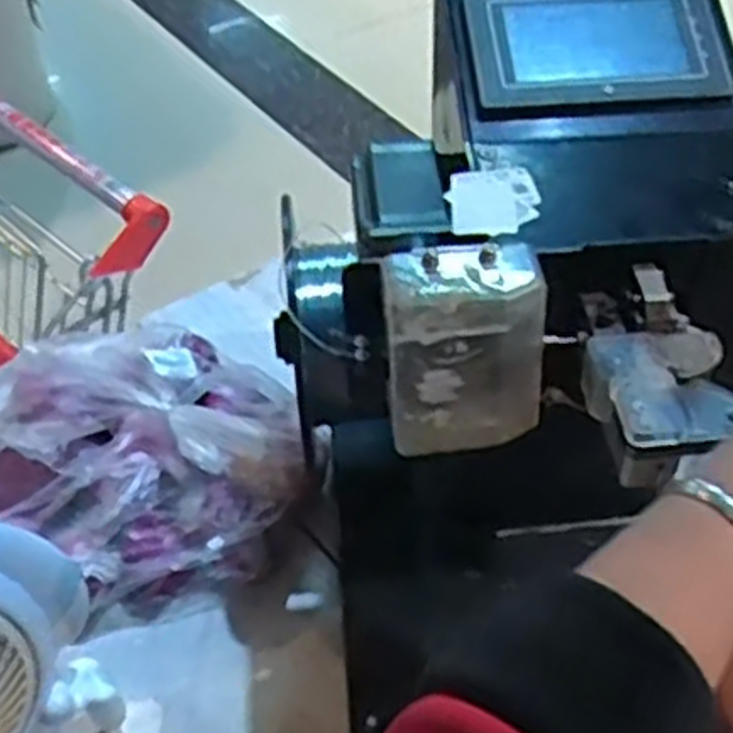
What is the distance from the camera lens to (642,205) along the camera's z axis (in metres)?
0.465

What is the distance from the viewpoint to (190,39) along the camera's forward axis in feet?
8.514

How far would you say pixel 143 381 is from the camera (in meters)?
0.783

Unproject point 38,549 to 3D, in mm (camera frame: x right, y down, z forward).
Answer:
(-186, 104, 610)

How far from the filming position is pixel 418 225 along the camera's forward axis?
1.676ft

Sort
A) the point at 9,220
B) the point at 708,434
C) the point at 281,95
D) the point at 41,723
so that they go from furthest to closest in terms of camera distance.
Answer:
the point at 281,95 > the point at 9,220 > the point at 41,723 > the point at 708,434

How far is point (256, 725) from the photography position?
27.56 inches

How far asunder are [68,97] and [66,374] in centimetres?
187.0

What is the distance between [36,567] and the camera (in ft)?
2.010

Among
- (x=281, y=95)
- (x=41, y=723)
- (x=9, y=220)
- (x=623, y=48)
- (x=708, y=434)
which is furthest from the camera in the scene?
(x=281, y=95)

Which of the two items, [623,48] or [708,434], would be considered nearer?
[708,434]

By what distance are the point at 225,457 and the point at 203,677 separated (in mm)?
153

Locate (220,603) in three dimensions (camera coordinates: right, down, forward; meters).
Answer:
(-0.104, 0.171, 0.762)

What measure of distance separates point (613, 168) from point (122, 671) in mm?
477

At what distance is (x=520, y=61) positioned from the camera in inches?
20.66

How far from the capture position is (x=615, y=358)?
445mm

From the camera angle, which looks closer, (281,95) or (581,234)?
(581,234)

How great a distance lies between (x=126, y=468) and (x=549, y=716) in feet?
1.668

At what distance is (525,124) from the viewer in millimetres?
507

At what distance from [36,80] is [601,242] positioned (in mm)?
2281

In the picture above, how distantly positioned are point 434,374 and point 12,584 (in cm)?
30.3

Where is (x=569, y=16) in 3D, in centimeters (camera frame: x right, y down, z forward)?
(10.7, -18.5, 53.4)

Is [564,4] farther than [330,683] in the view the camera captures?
No
